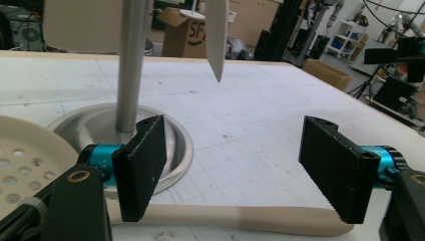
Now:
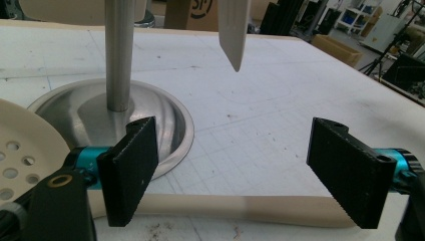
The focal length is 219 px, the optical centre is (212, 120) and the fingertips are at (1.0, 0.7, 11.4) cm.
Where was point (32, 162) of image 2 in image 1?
[51, 176]
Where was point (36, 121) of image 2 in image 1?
[53, 137]
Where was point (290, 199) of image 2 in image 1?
[280, 209]
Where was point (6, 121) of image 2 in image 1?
[32, 140]
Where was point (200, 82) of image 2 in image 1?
[198, 106]
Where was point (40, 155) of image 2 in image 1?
[58, 169]
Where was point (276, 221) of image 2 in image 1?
[268, 230]
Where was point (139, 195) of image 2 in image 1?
[151, 191]
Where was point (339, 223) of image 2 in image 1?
[328, 231]
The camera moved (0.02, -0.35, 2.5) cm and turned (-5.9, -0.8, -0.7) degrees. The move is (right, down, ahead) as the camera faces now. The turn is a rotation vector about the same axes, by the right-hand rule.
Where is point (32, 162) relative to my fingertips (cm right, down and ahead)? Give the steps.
Match in image 1: (51, 176)
Lens distortion: small
Corrected for the turn = (51, 176) rotated by (5.9, 0.8, 0.7) degrees = (58, 150)
Shift in x = 58 − 32 = 26 px
Pixels from centre = 58 − 212 = -154 px
Depth = (focal length × move right − pixels from centre × move ahead) / shift = (219 × 0.02 − (-154) × 2.5) / 26 = (4.38 − (-385)) / 26 = 389.38 / 26 = 15.0 cm
Right of the camera ≈ -12.5 cm
Down from the camera ≈ 2.9 cm
From the fingertips = (right, down, depth) − fingertips = (-12.5, 2.9, 15.0) − (1.0, 0.7, 11.4) = (-13.5, 2.2, 3.6) cm
Between the fingers? no
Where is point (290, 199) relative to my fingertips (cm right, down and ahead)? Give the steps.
Match in image 1: (280, 209)
Lens distortion: small
Corrected for the turn = (280, 209) rotated by (5.9, 0.8, 0.7) degrees = (280, 185)
Shift in y = 185 − 199 = -14 px
Pixels from centre = 185 − 120 = 65 px
Depth = (focal length × move down − pixels from centre × move ahead) / shift = (219 × (-0.35) − 65 × 2.5) / (-14) = (-76.65 − 162.5) / (-14) = -239.15 / (-14) = 17.1 cm
Right of the camera = (x − centre x) × depth / focal length = (290 − 212) × 17.1 / 219 = 6.1 cm
Down from the camera = (y − centre y) × depth / focal length = (199 − 120) × 17.1 / 219 = 6.2 cm
From the fingertips = (right, down, depth) − fingertips = (6.1, 6.2, 17.1) − (1.0, 0.7, 11.4) = (5.1, 5.5, 5.7) cm
Between the fingers? no
